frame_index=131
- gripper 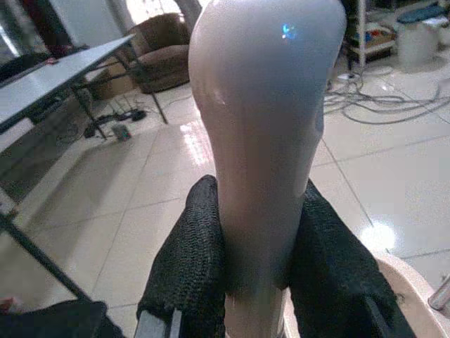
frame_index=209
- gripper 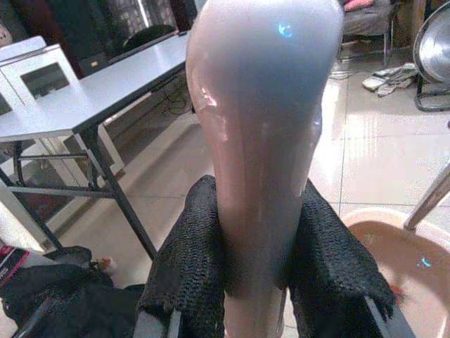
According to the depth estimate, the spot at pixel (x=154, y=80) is 81.1 centimetres from the camera.
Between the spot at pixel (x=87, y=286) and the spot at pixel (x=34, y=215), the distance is 47.2 centimetres.
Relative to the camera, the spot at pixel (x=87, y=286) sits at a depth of 86.9 centimetres.
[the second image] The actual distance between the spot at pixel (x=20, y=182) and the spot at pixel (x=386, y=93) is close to 183.6 centimetres.
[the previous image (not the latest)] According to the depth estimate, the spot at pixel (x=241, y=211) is 6.0 centimetres from the camera.
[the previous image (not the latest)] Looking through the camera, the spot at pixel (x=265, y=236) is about 6.2 centimetres away.
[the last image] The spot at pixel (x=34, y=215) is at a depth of 114.1 centimetres.
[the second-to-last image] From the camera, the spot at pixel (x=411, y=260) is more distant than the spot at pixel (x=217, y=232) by 73.3 centimetres.
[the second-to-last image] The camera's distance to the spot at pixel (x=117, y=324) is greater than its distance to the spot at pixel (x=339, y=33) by 82.1 centimetres.
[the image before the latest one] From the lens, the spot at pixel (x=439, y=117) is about 120.8 centimetres away.
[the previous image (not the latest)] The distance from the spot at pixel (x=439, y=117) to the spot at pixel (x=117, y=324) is 145.8 centimetres.
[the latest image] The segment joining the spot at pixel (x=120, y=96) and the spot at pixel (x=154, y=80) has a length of 11.8 centimetres.
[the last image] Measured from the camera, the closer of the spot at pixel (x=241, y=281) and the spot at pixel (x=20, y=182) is the spot at pixel (x=241, y=281).
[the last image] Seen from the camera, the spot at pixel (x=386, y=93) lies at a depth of 163.9 centimetres.
